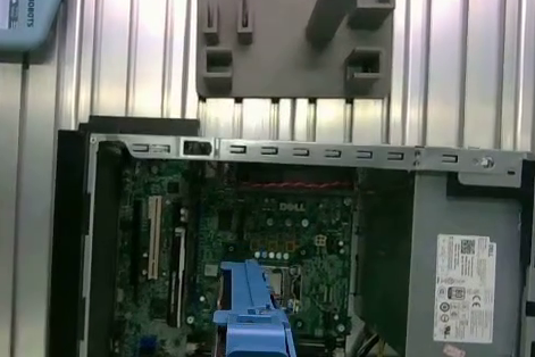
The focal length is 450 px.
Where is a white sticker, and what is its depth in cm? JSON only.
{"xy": [466, 257], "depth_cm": 32.7}
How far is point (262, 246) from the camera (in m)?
0.47
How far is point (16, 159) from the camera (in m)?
0.50
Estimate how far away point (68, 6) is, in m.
0.50
